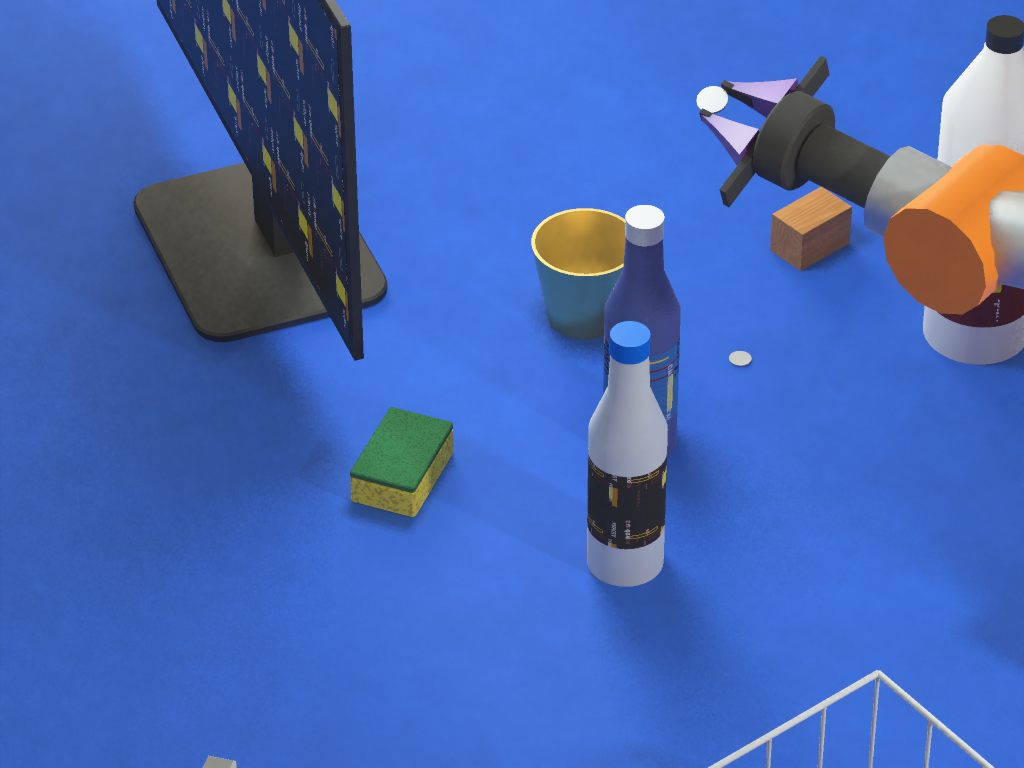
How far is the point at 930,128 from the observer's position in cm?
336.7

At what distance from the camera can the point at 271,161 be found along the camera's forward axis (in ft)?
10.169

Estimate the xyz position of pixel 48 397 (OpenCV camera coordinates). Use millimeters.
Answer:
(-380, 11, 3097)

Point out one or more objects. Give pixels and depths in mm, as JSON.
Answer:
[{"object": "block", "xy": [810, 228], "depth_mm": 3196}, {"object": "coin", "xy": [712, 99], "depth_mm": 2788}]

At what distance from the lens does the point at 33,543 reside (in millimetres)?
2965

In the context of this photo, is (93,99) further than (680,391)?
Yes

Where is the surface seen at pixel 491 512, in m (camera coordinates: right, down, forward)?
(-0.016, 0.102, 2.990)

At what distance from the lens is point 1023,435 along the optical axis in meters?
3.057

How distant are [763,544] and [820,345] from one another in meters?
0.248

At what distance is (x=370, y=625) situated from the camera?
2894mm

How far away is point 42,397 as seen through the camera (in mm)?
3097

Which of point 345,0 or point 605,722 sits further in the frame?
point 345,0

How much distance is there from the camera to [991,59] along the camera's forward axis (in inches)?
116.50

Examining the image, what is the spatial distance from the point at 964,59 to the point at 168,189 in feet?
2.429

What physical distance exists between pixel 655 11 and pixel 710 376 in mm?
519

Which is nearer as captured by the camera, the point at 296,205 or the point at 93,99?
the point at 296,205

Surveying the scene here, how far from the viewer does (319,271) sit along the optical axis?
3.036m

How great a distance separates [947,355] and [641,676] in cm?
45.3
